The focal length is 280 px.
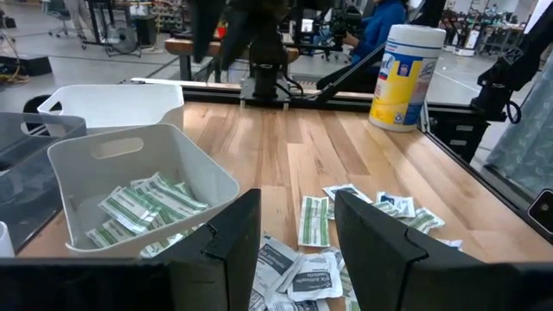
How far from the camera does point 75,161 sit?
1.036 feet

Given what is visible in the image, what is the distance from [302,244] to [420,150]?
34.7 centimetres

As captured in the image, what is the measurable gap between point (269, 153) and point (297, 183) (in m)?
0.097

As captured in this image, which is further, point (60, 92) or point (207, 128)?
point (207, 128)

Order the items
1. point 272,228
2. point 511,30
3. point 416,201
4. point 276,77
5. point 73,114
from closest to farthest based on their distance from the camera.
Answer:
point 272,228, point 416,201, point 73,114, point 276,77, point 511,30

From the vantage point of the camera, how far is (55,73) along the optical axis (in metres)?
3.116

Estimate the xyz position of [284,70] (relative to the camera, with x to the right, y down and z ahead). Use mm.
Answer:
(15, -216, 686)

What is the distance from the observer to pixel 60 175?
298mm

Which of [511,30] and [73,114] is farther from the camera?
[511,30]

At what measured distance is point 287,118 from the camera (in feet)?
2.061

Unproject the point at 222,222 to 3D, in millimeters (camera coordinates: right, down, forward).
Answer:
(-15, 17, 76)

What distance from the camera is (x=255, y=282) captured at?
261 mm

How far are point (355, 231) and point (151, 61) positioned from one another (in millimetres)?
4231

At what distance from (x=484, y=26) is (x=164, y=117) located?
197.73 inches

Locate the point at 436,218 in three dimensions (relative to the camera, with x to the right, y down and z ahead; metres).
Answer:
(0.204, 0.078, 0.360)

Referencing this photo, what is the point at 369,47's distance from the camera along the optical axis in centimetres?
162.9

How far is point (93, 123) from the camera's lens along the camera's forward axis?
1.571 ft

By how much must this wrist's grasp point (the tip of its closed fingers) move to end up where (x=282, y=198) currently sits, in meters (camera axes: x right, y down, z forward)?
(-0.005, 0.036, 0.276)

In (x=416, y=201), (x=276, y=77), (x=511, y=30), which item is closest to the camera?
(x=416, y=201)

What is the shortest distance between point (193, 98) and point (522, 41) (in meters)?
0.772

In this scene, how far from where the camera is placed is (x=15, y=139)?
37.7cm

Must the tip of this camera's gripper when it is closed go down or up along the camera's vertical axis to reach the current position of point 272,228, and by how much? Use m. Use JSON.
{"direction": "down", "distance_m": 0.065}

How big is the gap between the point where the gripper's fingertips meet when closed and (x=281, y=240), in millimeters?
223

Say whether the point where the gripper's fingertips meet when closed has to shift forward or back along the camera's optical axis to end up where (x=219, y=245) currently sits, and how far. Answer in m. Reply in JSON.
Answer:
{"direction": "back", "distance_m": 0.047}

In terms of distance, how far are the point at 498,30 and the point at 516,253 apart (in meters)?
4.949

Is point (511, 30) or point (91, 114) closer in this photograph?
point (91, 114)

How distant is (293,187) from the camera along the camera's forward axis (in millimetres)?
409
